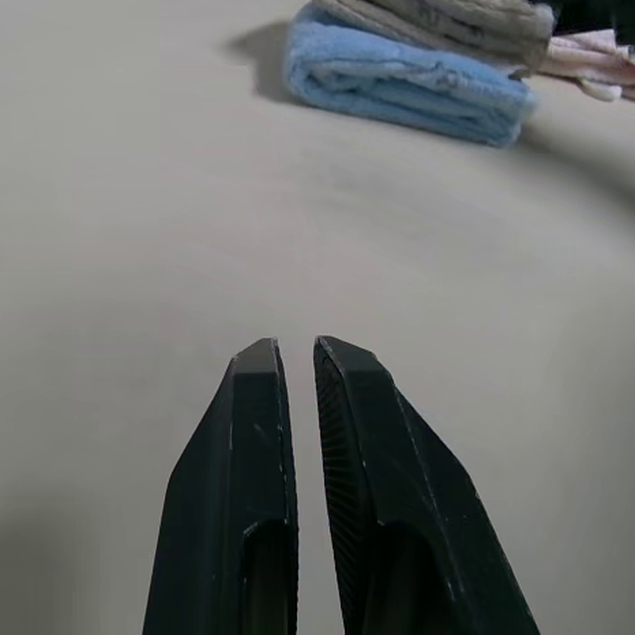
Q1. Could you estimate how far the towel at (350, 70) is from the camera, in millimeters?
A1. 329

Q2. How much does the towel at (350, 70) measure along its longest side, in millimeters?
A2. 158

